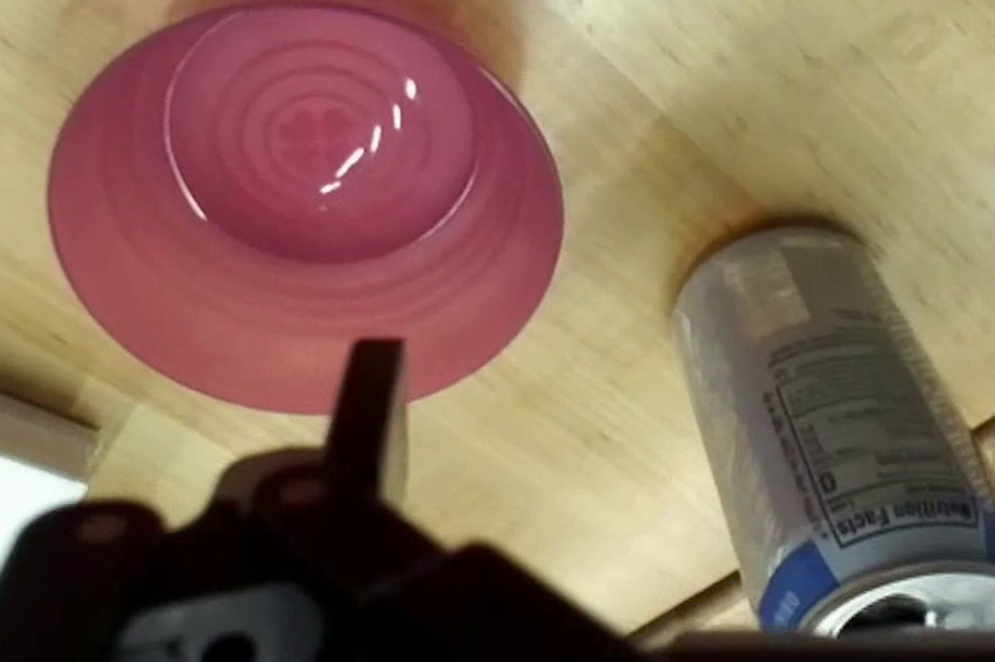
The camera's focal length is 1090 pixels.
the pink translucent bowl breadth (centimeters)	11.5
distance camera to the pink translucent bowl (centimeters)	29.8
distance from the opened silver-and-blue drink can near (848, 425) to the pink translucent bowl near (311, 170) (centimeters)	15.4
the opened silver-and-blue drink can range from camera (centimeters)	25.6
